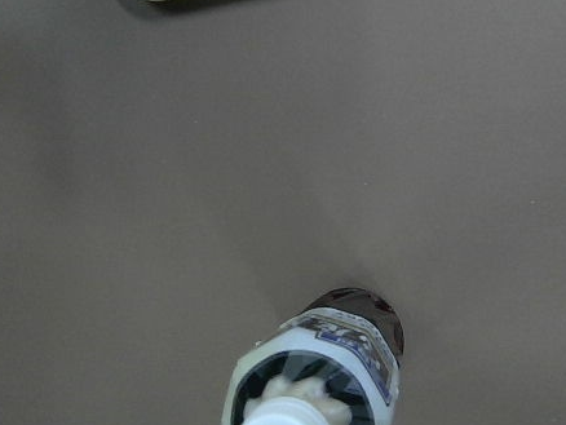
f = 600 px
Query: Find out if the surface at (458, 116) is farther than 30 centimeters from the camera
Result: Yes
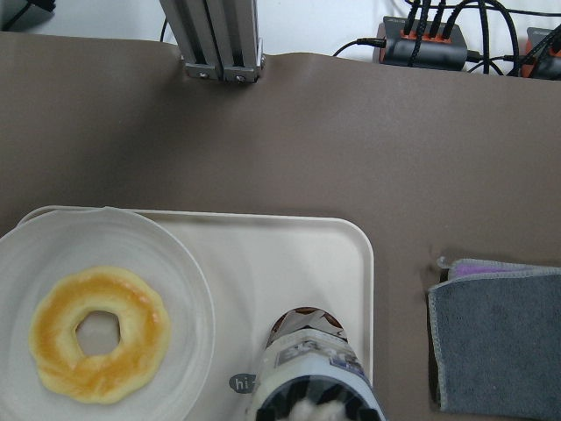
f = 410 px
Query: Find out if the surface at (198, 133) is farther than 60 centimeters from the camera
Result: No
